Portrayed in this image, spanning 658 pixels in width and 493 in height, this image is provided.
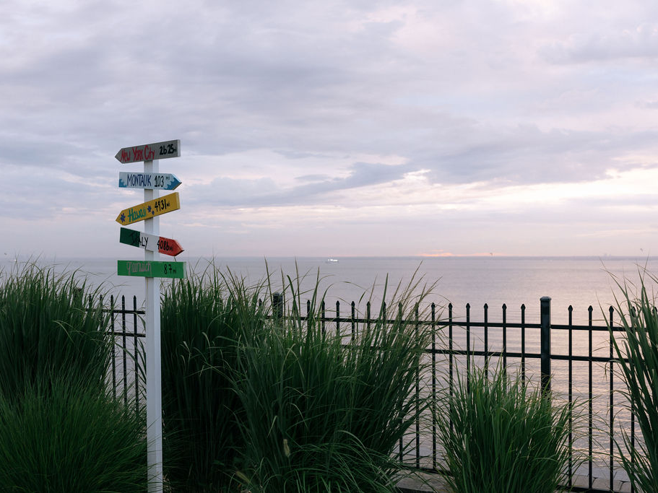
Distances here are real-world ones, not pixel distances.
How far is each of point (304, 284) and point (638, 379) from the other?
178ft

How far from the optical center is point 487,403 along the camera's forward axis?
323cm

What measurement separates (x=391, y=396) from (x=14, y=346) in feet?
11.5

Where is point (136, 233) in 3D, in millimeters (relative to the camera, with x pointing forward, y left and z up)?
(4366, 1503, 101)

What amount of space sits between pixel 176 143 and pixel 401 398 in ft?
8.14

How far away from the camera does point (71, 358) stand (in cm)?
502

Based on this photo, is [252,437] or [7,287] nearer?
[252,437]

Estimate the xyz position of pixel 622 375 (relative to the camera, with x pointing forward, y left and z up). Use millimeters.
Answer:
(3805, -1959, -865)

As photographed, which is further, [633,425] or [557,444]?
[633,425]

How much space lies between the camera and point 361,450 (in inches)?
140

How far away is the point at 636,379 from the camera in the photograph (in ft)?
11.9

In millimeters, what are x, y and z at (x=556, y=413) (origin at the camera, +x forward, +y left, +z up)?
(3478, -1392, -1027)

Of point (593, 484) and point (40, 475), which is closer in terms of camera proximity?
point (40, 475)

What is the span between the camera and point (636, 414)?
3.56 m

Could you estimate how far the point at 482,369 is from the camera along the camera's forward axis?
139 inches

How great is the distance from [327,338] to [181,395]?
4.81 feet

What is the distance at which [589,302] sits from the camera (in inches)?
1952

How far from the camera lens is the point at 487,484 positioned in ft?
10.6

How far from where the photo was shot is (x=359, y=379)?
3511 millimetres

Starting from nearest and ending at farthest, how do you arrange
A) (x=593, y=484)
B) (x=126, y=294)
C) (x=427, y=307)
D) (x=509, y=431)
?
(x=509, y=431) < (x=427, y=307) < (x=593, y=484) < (x=126, y=294)

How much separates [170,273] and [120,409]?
3.47 ft

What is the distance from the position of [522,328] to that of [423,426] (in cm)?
177

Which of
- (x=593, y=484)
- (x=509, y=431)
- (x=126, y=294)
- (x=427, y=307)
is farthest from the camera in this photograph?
(x=126, y=294)
